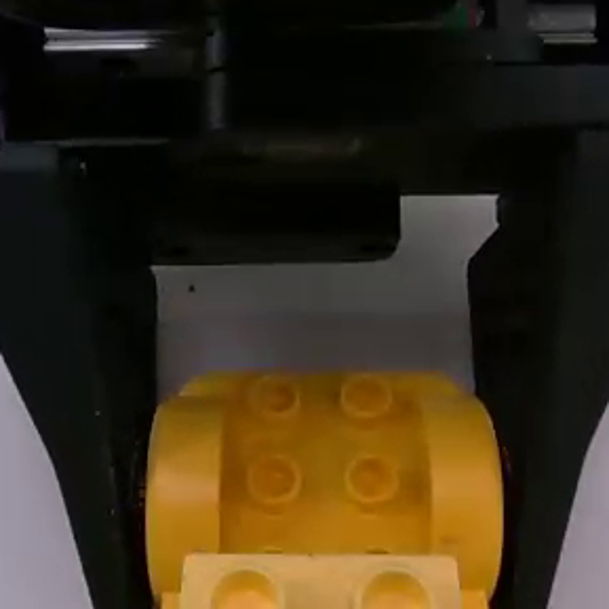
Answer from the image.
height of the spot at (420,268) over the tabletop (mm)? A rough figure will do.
0mm
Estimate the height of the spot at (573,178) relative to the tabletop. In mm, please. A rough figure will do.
70mm
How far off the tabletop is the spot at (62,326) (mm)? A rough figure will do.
53mm
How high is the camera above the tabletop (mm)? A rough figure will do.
146mm
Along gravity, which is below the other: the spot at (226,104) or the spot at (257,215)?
The spot at (257,215)
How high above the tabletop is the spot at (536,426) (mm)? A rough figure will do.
40mm
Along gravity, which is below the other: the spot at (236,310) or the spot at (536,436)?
The spot at (236,310)
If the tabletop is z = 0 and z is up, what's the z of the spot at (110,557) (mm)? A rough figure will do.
25mm
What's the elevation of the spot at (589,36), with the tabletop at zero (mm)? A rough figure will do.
72mm
